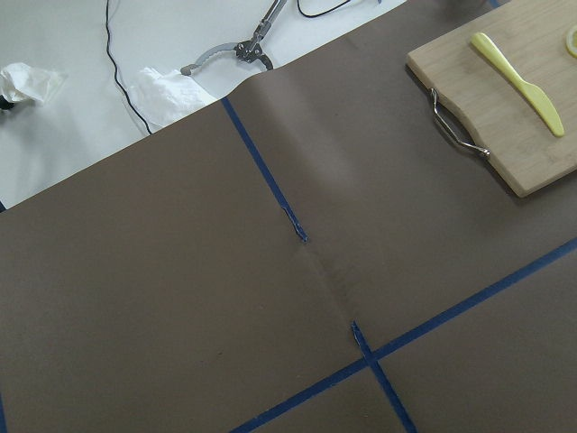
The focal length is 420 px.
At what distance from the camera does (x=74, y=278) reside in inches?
20.70

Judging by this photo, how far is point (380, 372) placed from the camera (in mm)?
430

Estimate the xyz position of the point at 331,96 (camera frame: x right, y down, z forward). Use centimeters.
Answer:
(5.8, -16.7, 57.0)

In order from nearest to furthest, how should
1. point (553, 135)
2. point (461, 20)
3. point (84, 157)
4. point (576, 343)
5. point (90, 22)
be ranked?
point (576, 343) → point (553, 135) → point (461, 20) → point (84, 157) → point (90, 22)

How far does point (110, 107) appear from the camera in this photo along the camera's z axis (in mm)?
763

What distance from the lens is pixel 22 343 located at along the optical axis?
1.654ft

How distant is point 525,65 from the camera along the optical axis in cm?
52.4

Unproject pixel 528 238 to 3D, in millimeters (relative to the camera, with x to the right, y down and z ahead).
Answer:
(262, 21, 457)

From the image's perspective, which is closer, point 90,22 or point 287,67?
point 287,67

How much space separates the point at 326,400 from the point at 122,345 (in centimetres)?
24.1

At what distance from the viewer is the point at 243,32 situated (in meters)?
0.786

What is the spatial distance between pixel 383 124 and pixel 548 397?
13.73 inches

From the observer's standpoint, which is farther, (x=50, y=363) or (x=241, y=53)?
(x=241, y=53)

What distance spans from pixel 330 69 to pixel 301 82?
0.147 ft

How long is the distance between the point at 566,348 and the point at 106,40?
0.903m

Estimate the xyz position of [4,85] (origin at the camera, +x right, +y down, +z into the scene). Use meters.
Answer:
(-0.540, -0.254, 0.791)

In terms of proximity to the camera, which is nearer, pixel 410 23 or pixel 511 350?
pixel 511 350

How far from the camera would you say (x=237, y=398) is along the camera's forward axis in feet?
1.450

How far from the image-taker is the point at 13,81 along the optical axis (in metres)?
0.789

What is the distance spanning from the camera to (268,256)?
19.55 inches

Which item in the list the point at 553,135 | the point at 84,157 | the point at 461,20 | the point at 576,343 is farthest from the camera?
the point at 84,157

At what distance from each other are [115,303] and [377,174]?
0.353 metres

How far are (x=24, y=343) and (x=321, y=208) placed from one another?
39.3 centimetres
